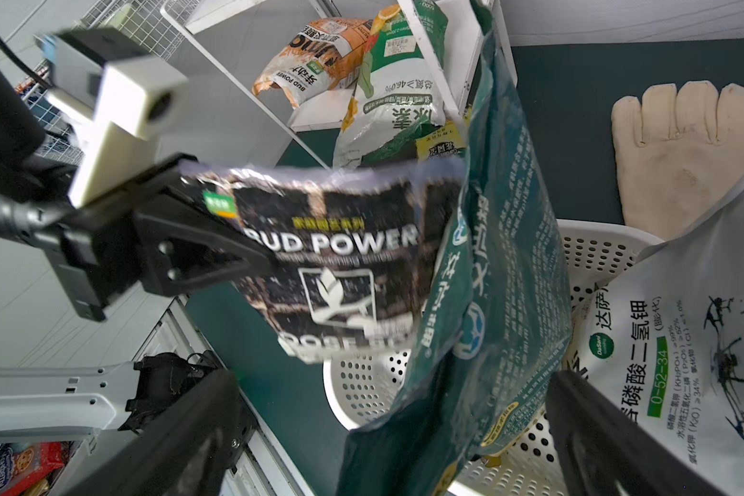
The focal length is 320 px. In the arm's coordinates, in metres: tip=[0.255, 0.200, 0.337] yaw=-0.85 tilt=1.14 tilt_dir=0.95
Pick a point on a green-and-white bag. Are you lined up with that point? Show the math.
Green-and-white bag: pixel (394, 92)
Where the gripper would land if lowered vertically: (529, 438)
Error right in the image ≈ -0.044 m
Error up in the image ≈ 0.290 m
Image right, in the arm's axes = (cos(yaw), sin(yaw)) = (cos(-0.85), sin(-0.85)) = (0.660, -0.751)
Image up, in the arm's axes = (-sin(yaw), cos(yaw)) = (0.751, 0.660)
Move = error right * image right + error up * image up = -0.044 * (0.660, -0.751) + 0.290 * (0.751, 0.660) = (0.189, 0.224) m
Target = tip + move = (0.255, 0.200) + (0.189, 0.224) = (0.444, 0.424) m
Distance to move = sqrt(0.189^2 + 0.224^2) = 0.293 m
Lined up (within 0.02 m)? 0.293 >= 0.02, so no
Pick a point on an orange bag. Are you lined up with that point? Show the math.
Orange bag: pixel (314, 56)
Where the gripper would land if lowered vertically: (529, 438)
Error right in the image ≈ -0.136 m
Error up in the image ≈ 0.367 m
Image right, in the arm's axes = (cos(yaw), sin(yaw)) = (cos(-0.85), sin(-0.85)) = (0.660, -0.751)
Image up, in the arm's axes = (-sin(yaw), cos(yaw)) = (0.751, 0.660)
Move = error right * image right + error up * image up = -0.136 * (0.660, -0.751) + 0.367 * (0.751, 0.660) = (0.186, 0.344) m
Target = tip + move = (0.255, 0.200) + (0.186, 0.344) = (0.441, 0.544) m
Distance to move = sqrt(0.186^2 + 0.344^2) = 0.391 m
Lined up (within 0.02 m)? 0.391 >= 0.02, so no
